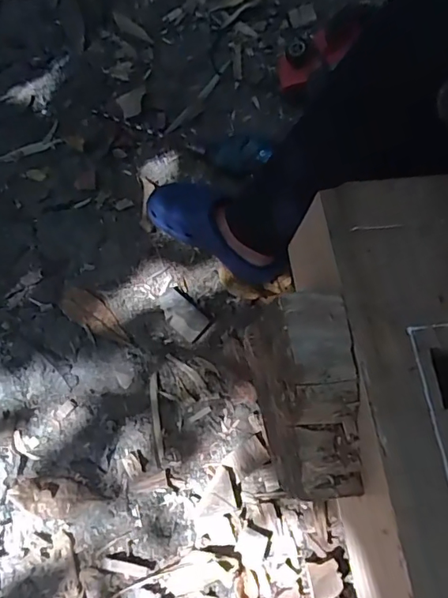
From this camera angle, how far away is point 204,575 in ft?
2.184

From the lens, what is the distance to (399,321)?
1.385 feet

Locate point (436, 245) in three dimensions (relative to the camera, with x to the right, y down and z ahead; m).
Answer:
(0.186, -0.047, 0.451)

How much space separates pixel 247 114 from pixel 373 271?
63.5 centimetres

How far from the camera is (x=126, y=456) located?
2.398 feet

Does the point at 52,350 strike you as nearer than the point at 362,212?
No

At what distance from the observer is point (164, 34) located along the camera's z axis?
102.8cm

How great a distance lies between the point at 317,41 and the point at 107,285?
0.556 meters

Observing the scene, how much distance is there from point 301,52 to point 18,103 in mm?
554

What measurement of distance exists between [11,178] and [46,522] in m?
0.604

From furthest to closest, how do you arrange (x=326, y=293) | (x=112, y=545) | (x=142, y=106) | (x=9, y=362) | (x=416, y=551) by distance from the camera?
1. (x=142, y=106)
2. (x=9, y=362)
3. (x=112, y=545)
4. (x=326, y=293)
5. (x=416, y=551)

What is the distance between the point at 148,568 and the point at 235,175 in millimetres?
645

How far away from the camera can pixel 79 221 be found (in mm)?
875

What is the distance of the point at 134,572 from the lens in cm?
67.6

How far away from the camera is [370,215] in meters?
0.450

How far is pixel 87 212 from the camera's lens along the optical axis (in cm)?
88.5

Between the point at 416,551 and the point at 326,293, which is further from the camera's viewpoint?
the point at 326,293

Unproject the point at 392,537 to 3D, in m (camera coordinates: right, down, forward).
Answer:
(0.126, 0.180, 0.375)

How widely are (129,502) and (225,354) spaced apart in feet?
0.897

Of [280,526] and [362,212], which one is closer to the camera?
[362,212]

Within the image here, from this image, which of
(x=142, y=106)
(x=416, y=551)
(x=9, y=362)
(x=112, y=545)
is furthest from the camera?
(x=142, y=106)

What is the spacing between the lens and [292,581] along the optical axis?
27.28 inches

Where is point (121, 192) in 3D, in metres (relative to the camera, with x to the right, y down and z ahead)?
(-0.193, -0.197, 0.900)
